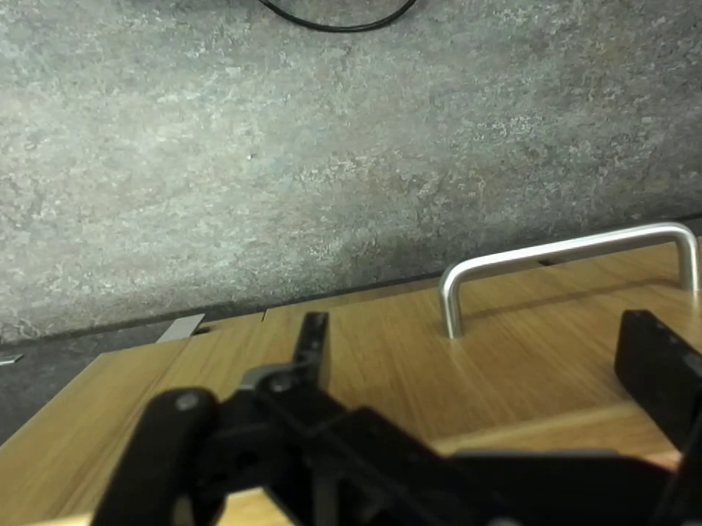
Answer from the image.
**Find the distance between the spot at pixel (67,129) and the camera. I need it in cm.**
That's 92.6 cm.

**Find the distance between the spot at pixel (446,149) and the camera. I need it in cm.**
That's 95.9 cm.

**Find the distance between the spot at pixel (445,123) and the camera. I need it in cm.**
That's 95.0 cm.

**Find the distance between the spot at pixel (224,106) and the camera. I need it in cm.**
That's 93.2 cm.

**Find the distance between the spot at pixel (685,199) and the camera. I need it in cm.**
That's 98.4 cm.

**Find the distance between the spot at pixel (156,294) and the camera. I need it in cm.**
That's 99.0 cm.

